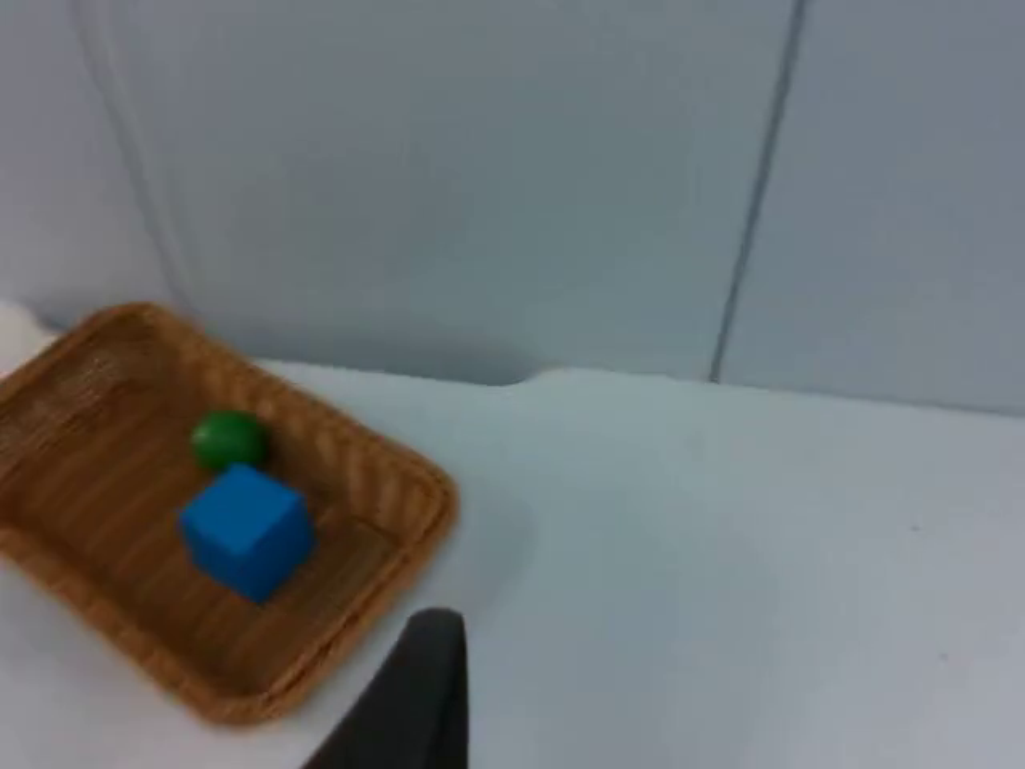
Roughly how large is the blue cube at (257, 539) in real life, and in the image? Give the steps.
True size ≈ 7.0 cm
Opposite edges: (206, 488), (290, 572)
Size in the image = sqrt((290 - 206)^2 + (572 - 488)^2) = 119 px
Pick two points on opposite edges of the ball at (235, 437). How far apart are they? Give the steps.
True size ≈ 4.4 cm
Opposite edges: (193, 445), (266, 432)
Size in the image = sqrt((266 - 193)^2 + (445 - 432)^2) = 74 px
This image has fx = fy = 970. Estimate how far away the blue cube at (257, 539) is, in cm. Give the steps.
Distance from the camera = focal length * true size / size in the image = 970 * 7.0 / 119 = 57.1 cm
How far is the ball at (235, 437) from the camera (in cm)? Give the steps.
Distance from the camera = focal length * true size / size in the image = 970 * 4.4 / 74 = 57.7 cm
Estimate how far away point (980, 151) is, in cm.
55.7
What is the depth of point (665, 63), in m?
0.531
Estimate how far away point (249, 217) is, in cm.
64.1
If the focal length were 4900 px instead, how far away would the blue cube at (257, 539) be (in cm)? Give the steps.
Distance from the camera = focal length * true size / size in the image = 4900 * 7.0 / 119 = 288.2 cm
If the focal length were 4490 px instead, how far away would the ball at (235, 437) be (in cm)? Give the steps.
Distance from the camera = focal length * true size / size in the image = 4490 * 4.4 / 74 = 267.0 cm
